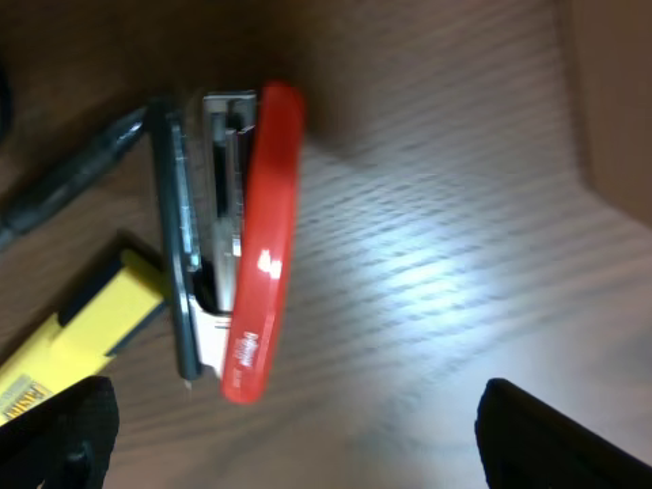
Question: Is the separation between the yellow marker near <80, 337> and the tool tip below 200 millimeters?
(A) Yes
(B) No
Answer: A

